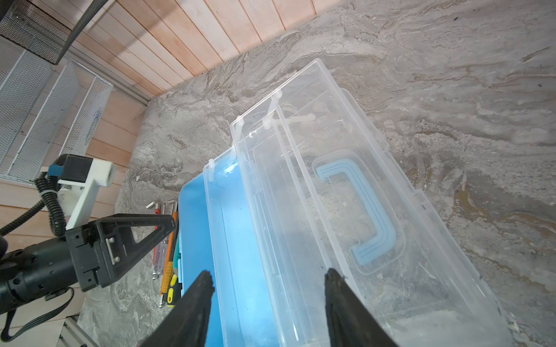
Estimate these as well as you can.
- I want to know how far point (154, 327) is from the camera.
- 38.6 centimetres
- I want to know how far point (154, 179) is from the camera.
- 56.0 centimetres
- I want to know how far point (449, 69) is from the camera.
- 25.2 centimetres
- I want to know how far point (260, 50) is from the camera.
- 48.0 centimetres
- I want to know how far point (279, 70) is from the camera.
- 42.2 centimetres
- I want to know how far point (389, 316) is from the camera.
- 20.9 centimetres
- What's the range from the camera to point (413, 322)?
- 19.9 centimetres
